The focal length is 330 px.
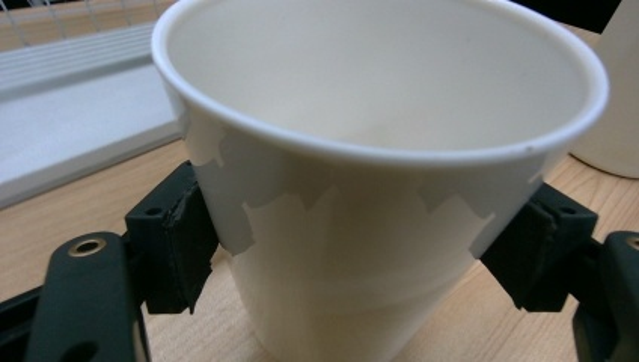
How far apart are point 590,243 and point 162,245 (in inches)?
3.50

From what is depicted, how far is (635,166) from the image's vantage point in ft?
0.63

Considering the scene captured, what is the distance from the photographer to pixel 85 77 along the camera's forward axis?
0.22m

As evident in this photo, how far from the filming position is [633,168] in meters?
0.19

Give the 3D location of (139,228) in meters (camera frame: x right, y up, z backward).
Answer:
(-0.035, -0.009, -0.064)

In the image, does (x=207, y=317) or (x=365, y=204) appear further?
(x=207, y=317)

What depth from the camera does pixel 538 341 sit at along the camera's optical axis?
13.0 centimetres

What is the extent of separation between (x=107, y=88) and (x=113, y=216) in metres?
0.10

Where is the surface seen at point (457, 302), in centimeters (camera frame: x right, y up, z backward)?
(5.8, -5.1, -13.8)

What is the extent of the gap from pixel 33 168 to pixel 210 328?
0.408ft

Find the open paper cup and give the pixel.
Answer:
[377, 187]

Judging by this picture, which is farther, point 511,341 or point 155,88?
point 155,88

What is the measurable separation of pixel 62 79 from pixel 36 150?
74 mm

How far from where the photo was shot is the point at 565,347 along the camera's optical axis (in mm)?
128

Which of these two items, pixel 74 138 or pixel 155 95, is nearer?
pixel 74 138

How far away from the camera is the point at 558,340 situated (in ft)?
0.43

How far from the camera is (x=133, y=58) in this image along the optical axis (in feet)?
0.80

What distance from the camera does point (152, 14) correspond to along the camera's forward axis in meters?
0.35
